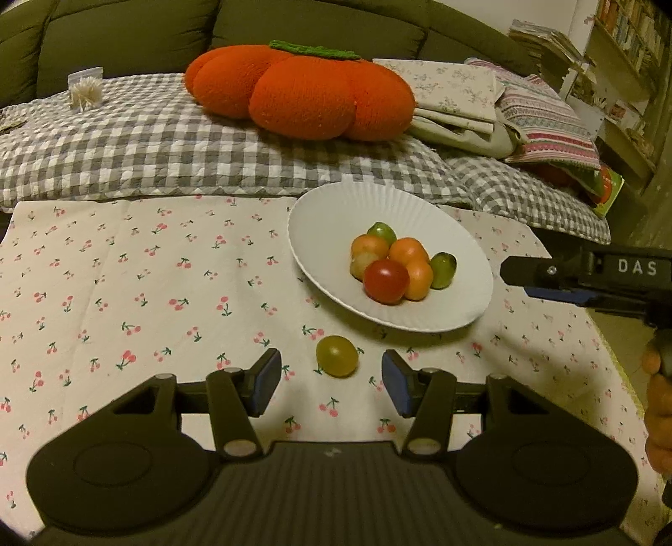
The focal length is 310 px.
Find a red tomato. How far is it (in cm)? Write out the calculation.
Position in the image: (386, 279)
Endpoints: (365, 270), (405, 291)
Span in pixels = √((405 − 365)² + (291 − 270)²) = 45 px
True span ≈ 3.8 cm
Distance = focal length × true span / span in pixels = 310 × 3.8 / 45 = 26.2 cm
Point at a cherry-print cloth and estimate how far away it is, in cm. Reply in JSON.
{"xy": [115, 294], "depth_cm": 22.8}
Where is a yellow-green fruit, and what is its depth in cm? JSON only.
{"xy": [444, 264], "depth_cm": 28.0}
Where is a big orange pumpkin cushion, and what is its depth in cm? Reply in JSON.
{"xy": [297, 91], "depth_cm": 31.3}
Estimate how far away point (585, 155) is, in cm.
51.4
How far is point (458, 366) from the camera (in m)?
0.255
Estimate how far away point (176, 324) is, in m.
0.227
